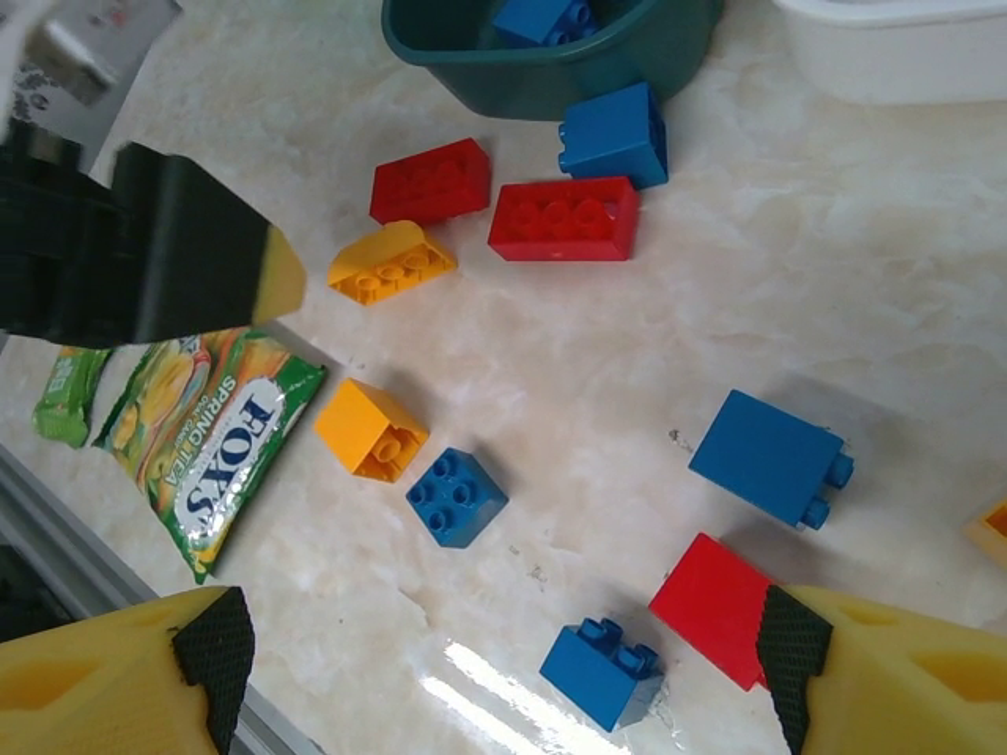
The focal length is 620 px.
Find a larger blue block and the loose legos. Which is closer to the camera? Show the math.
Larger blue block: at (773, 455), depth ≈ 19.9 cm
Loose legos: at (457, 494), depth ≈ 26.7 cm
Compare the depths: 19.9 < 26.7
Closer: larger blue block
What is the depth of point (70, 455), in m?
0.464
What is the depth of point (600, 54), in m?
0.245
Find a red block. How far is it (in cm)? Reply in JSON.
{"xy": [715, 606], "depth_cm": 19.6}
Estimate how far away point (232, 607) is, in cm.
8.8
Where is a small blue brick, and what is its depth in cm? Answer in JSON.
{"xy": [598, 669], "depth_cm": 20.7}
